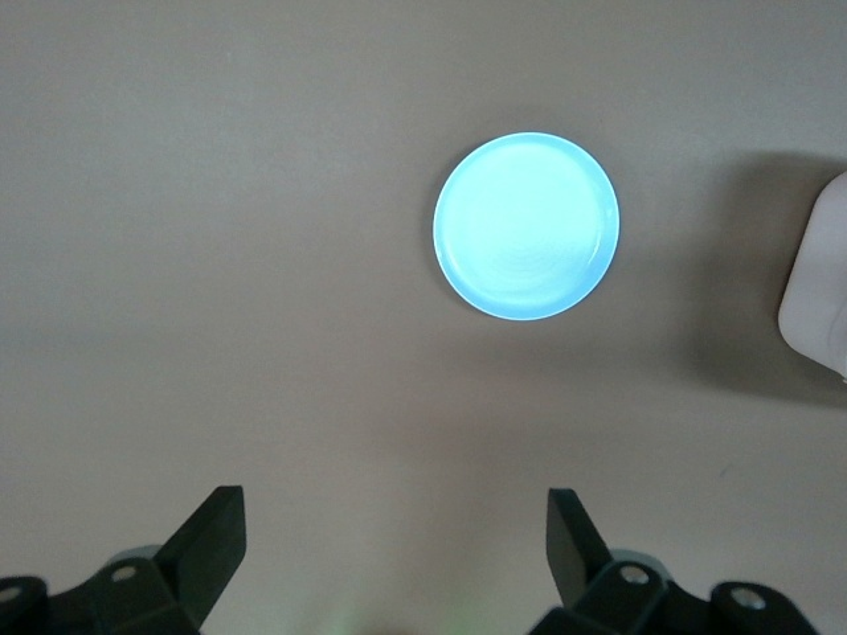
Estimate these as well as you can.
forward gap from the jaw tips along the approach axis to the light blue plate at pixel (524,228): 37.6 centimeters
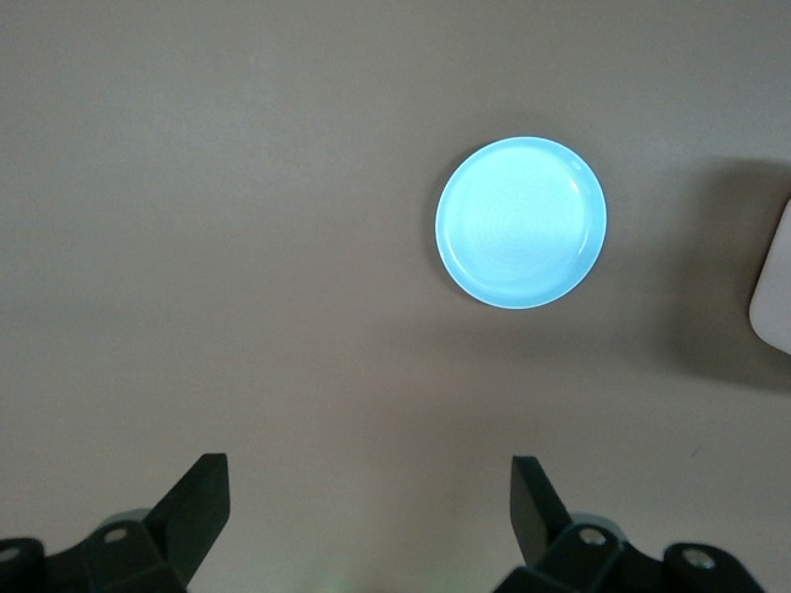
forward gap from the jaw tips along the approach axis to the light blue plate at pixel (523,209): 38.1 centimeters
